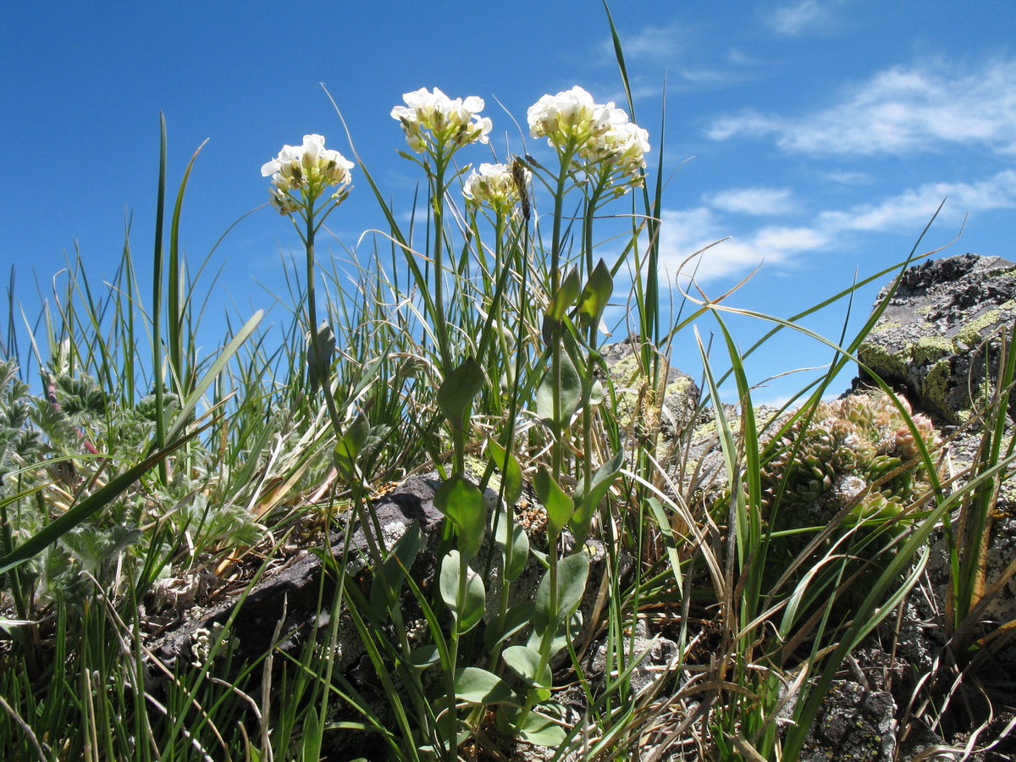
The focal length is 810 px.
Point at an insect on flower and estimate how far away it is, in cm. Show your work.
Pixel: (521, 184)
Edge pixels: (516, 157), (527, 222)
Size in the image = √((527 − 516)² + (222 − 157)²) = 66 px
Actual size ≈ 1.4 cm
Distance = focal length × actual size / size in the image = 810 × 1.4 / 66 = 17.2 cm
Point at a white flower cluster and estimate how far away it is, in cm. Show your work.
Pixel: (591, 131)
Edge pixels: (533, 103), (644, 157)
Size in the image = √((644 − 533)² + (157 − 103)²) = 123 px
Actual size ≈ 2.6 cm
Distance = focal length × actual size / size in the image = 810 × 2.6 / 123 = 17.1 cm
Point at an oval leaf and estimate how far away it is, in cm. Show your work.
Pixel: (565, 595)
Edge pixels: (532, 644), (583, 552)
Size in the image = √((583 − 532)² + (644 − 552)²) = 105 px
Actual size ≈ 2.4 cm
Distance = focal length × actual size / size in the image = 810 × 2.4 / 105 = 18.5 cm
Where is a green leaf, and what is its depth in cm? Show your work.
Pixel: (394, 571)
Edge pixels: (374, 615), (417, 523)
Size in the image = √((417 − 374)² + (615 − 523)²) = 102 px
Actual size ≈ 2.3 cm
Distance = focal length × actual size / size in the image = 810 × 2.3 / 102 = 18.3 cm
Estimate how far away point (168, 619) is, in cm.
20.4
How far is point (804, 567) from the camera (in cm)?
23.4
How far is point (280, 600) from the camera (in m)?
0.199
